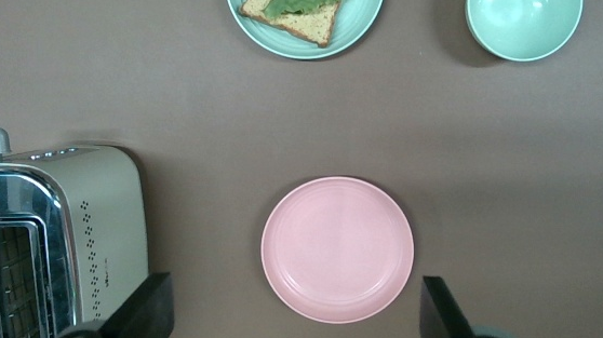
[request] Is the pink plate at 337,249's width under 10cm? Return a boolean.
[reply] False
